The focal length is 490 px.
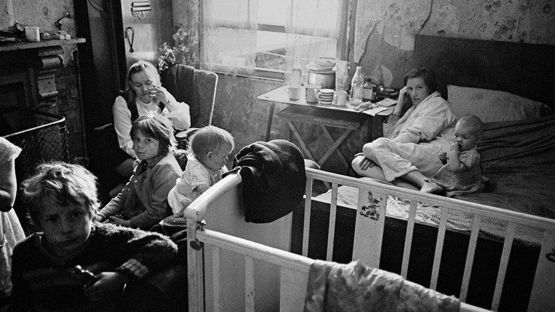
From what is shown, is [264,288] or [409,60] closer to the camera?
[264,288]

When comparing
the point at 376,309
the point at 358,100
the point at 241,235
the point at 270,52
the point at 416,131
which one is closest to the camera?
the point at 376,309

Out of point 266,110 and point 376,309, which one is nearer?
point 376,309

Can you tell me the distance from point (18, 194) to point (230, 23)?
2.20m

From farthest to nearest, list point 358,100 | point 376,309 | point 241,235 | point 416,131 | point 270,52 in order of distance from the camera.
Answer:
point 270,52 → point 358,100 → point 416,131 → point 241,235 → point 376,309

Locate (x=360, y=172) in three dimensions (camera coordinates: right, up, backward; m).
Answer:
(0.49, -0.10, -2.88)

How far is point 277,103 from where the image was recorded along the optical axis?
3.86 metres

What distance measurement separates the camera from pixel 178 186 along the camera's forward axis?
1935 mm

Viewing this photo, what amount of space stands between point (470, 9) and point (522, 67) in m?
0.55

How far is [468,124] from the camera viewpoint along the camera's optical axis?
8.21 feet

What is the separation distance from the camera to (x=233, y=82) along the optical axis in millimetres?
4342

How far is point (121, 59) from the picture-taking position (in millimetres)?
3818

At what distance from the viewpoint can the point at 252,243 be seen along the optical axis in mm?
1369

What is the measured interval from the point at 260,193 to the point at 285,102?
199 cm

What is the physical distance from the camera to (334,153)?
408 centimetres

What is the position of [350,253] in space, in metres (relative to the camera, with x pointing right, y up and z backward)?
(0.35, -0.46, -2.33)

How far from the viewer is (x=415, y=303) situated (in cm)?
115

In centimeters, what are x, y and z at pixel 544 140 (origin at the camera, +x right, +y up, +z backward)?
(156, 9, -284)

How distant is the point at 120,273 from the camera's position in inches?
54.9

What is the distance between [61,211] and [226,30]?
3.10m

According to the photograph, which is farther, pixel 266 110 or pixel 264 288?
pixel 266 110

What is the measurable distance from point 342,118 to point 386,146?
0.81 metres

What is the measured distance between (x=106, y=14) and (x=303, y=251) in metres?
2.62
